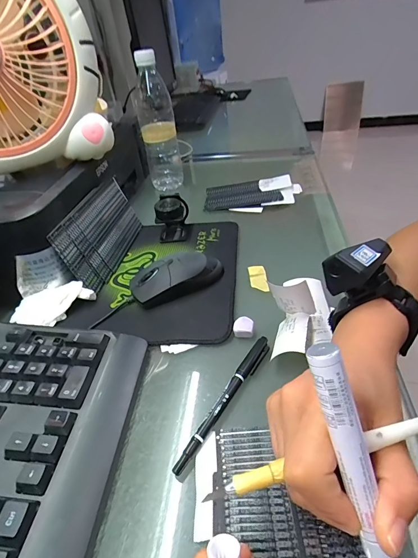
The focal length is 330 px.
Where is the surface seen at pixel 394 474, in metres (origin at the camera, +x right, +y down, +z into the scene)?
(0.091, 0.095, 0.162)

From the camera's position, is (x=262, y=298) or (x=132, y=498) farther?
(x=262, y=298)

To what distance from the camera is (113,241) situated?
46.3 cm

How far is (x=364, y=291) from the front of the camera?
0.265 meters

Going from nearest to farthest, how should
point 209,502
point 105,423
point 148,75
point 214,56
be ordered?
point 209,502 < point 105,423 < point 148,75 < point 214,56

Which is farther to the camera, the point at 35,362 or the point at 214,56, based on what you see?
the point at 214,56

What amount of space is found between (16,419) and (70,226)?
0.219 metres

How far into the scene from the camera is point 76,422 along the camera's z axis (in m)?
0.255

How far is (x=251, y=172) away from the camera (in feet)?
2.638

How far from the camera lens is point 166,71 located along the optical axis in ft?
4.121

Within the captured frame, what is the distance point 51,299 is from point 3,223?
0.098 metres

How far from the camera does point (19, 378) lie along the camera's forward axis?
276 mm

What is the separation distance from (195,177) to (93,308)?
576mm

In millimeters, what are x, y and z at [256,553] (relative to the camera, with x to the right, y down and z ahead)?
(27, 157, 189)

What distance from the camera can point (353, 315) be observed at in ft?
0.881

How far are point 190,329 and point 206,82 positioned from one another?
174.6 centimetres

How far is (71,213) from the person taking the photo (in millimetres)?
396

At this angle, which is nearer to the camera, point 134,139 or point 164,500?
point 164,500

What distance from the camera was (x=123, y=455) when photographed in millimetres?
254

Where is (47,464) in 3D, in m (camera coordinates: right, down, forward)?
(-0.110, 0.126, 0.225)

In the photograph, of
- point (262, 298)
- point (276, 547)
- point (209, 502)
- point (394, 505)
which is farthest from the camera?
point (262, 298)

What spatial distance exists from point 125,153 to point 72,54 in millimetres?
278

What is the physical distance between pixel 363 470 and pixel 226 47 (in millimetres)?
2681
